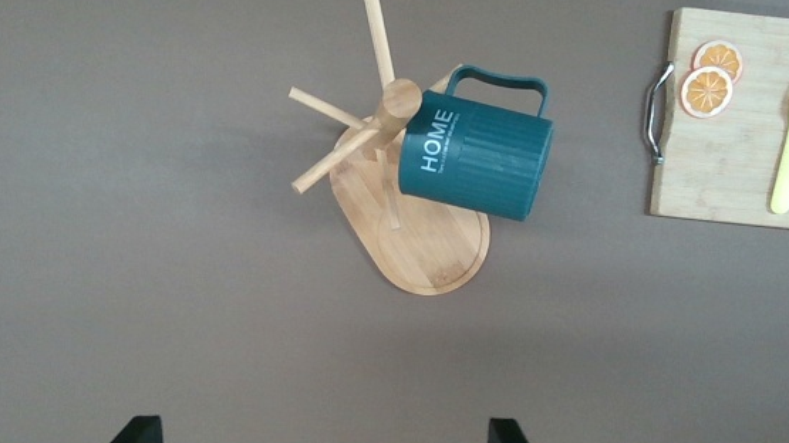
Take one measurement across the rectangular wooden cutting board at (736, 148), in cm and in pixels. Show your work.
True span ≈ 23.7 cm
Endpoints: (729, 222), (751, 16)
Span in pixels = √((751 - 729)² + (222 - 16)²) = 207 px
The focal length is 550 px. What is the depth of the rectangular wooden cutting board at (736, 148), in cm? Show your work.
Depth = focal length × true span / span in pixels = 550 × 23.7 / 207 = 63.0 cm
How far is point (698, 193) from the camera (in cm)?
63.4
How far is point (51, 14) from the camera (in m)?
0.600
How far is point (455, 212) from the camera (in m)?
0.627
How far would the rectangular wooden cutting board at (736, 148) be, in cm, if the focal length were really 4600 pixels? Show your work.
Depth = focal length × true span / span in pixels = 4600 × 23.7 / 207 = 526.7 cm
